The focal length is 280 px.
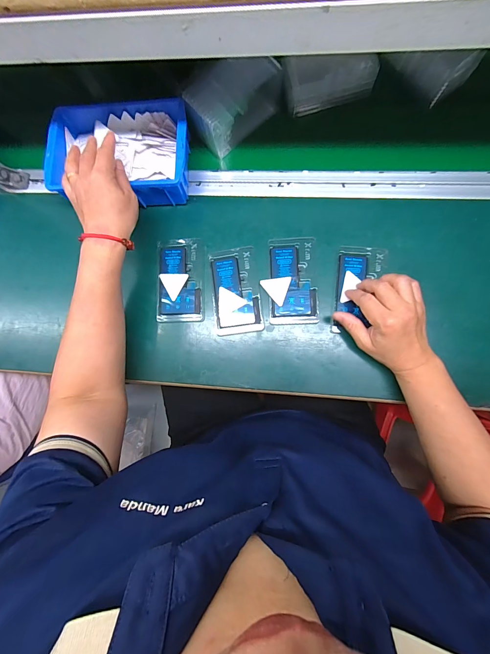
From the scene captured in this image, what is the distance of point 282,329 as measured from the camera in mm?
417

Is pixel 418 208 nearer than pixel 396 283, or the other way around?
pixel 396 283

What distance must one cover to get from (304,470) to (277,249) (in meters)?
0.294

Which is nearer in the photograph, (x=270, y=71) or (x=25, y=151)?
(x=270, y=71)

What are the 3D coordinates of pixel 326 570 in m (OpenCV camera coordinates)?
(0.047, 0.142, 0.166)

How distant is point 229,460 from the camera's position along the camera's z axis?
288 millimetres

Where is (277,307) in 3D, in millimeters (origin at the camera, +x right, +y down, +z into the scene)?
(47, -29, 415)

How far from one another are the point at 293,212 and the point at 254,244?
79 mm

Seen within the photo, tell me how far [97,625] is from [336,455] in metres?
0.239

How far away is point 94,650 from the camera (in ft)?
0.473

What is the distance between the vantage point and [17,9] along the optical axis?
0.249m

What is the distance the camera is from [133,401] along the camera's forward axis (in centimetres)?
109.6

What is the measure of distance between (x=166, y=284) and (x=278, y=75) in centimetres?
33.9

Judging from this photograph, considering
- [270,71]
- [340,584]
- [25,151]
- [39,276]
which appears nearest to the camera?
[340,584]

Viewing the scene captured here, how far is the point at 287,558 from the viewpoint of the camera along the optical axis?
0.187 meters

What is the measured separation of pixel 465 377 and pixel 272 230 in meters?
0.346

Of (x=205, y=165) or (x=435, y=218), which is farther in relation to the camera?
(x=205, y=165)

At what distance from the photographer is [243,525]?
0.680ft

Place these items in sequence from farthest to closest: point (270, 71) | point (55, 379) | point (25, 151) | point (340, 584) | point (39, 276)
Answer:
point (25, 151) → point (39, 276) → point (270, 71) → point (55, 379) → point (340, 584)

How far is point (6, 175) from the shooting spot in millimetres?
466

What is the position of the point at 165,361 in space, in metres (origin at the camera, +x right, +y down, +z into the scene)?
(-0.121, 0.051, 0.430)

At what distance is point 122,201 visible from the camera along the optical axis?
0.353 meters

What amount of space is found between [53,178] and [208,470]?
1.452 feet
